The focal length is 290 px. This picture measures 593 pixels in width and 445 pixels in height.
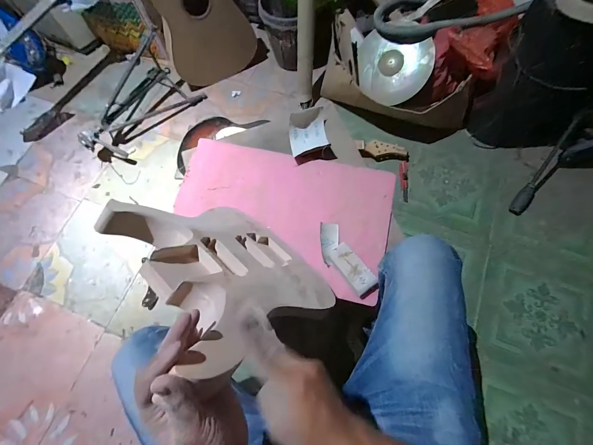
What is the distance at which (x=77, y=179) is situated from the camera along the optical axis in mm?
1250

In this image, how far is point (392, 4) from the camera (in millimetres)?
1103

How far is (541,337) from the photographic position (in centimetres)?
96.2

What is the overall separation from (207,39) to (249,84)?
0.798 ft

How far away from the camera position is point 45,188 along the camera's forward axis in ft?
4.043

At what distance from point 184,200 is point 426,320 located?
0.606 metres

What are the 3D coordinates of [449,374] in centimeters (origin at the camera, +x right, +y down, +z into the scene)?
(22.5, 22.4, 42.9)

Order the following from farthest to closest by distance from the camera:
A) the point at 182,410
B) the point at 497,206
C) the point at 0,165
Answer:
the point at 0,165
the point at 497,206
the point at 182,410

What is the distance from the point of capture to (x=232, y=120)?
51.89 inches

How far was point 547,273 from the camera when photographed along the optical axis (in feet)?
3.555

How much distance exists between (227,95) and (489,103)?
3.513 feet

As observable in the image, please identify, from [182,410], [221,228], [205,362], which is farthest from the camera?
[221,228]

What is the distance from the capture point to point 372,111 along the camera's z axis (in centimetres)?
115.2

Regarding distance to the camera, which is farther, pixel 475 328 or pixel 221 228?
pixel 475 328

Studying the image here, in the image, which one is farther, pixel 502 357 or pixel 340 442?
pixel 502 357

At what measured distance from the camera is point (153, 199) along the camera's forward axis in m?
1.217

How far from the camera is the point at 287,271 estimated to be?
1.691 feet

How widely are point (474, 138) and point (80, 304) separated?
1.621 metres

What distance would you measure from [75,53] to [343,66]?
1359mm

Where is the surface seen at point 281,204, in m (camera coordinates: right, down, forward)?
(-0.037, -0.044, 0.725)

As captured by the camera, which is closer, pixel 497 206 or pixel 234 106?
pixel 497 206

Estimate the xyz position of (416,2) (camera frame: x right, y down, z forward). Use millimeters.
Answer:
(444, -816, 1081)

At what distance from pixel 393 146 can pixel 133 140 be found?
3.710ft
